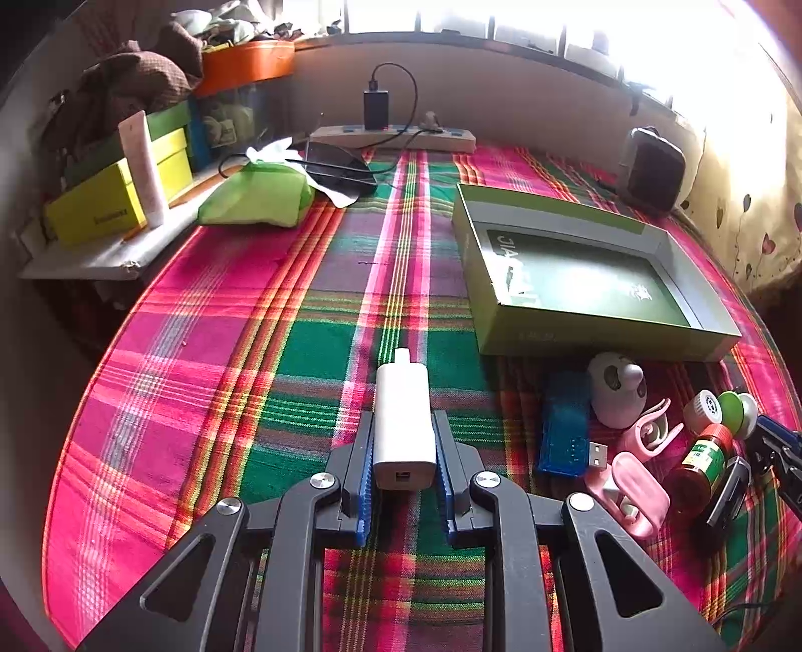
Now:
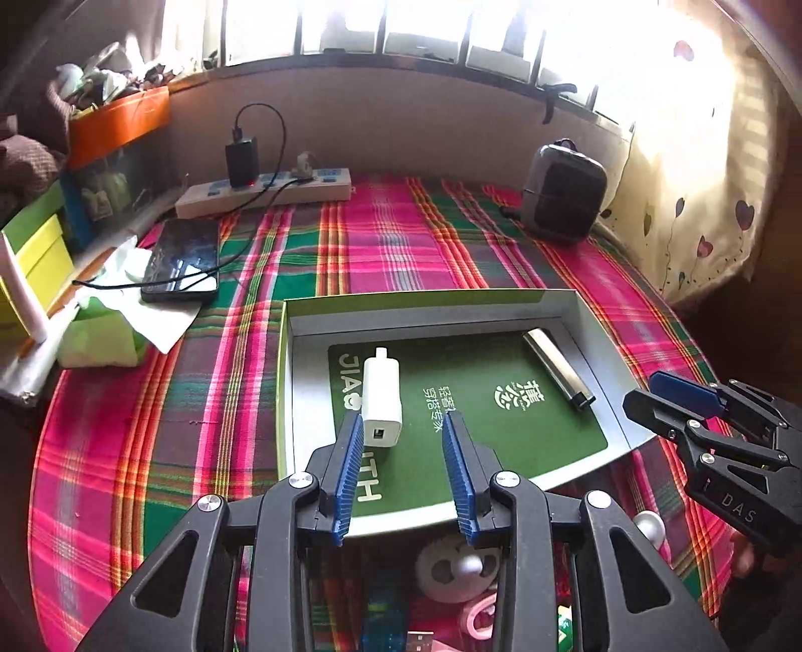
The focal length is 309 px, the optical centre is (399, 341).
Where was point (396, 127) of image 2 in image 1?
[506, 103]
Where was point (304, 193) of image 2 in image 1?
[435, 141]
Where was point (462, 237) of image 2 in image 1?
[572, 192]
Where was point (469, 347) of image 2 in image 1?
[592, 253]
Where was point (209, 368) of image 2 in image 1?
[376, 231]
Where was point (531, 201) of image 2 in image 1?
[624, 174]
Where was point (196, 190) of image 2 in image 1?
[328, 129]
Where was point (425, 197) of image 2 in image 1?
[535, 162]
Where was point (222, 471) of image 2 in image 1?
[396, 295]
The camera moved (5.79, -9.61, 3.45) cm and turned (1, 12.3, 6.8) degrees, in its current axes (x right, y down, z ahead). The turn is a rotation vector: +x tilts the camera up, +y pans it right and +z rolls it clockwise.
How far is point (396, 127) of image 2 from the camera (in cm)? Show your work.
Match in image 1: (506, 103)
Lens distortion: too large to triangulate
Depth by eye ≈ 43.2 cm
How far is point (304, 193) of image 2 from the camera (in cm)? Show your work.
Match in image 1: (435, 141)
Lens distortion: too large to triangulate
Depth by eye ≈ 35.9 cm
